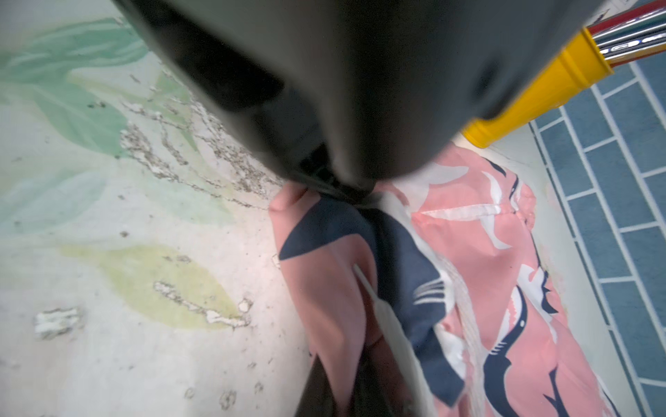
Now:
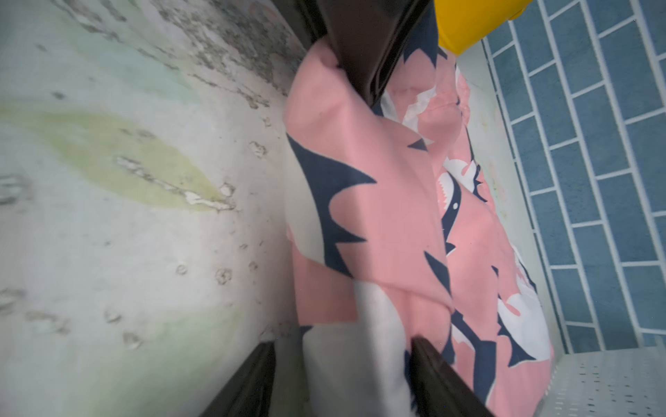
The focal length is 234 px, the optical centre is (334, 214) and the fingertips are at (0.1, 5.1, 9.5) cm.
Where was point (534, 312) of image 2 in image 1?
out of view
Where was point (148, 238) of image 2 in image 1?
[166, 360]
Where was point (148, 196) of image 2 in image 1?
[175, 317]
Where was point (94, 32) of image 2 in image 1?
[161, 178]
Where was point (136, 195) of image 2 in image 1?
[165, 317]
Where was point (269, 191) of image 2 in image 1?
[285, 303]
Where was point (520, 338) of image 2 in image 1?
out of view
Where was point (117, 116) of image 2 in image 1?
[164, 245]
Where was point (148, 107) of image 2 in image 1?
[190, 234]
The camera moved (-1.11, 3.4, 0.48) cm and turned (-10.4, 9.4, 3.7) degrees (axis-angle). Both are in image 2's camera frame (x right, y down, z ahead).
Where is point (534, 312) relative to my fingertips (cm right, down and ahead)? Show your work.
Same point in image 1: out of view, so can't triangulate
Estimated depth ≈ 20.8 cm
Right of the camera ≈ 17.8 cm
Down from the camera ≈ 8.1 cm
Offset = (right, down, depth) − fingertips = (17.8, 8.1, 20.8) − (0.1, 5.1, 9.5) = (17.7, 3.0, 11.3) cm
Between the fingers? no
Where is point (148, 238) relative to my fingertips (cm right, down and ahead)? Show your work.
Same point in image 1: (166, 360)
Lens distortion: small
Without the rotation = (166, 360) rotated by (10.4, -9.4, -3.7) degrees = (131, 333)
Disparity in y = 333 − 238 = 95 px
Pixels from centre = 333 − 214 = 119 px
Depth = (focal length × move down − pixels from centre × move ahead) ÷ disparity = (234 × 3.4 − 119 × 0.48) ÷ 95 = (795.6 − 57.12) ÷ 95 = 738.48 ÷ 95 = 7.8 cm
Right of the camera = (x − centre x) × depth ÷ focal length = (148 − 334) × 7.8 ÷ 234 = -6.2 cm
Down from the camera = (y − centre y) × depth ÷ focal length = (238 − 214) × 7.8 ÷ 234 = 0.8 cm
Offset = (right, down, depth) − fingertips = (-6.2, 0.8, 7.8) − (0.1, 5.1, 9.5) = (-6.3, -4.3, -1.7) cm
Between the fingers? no
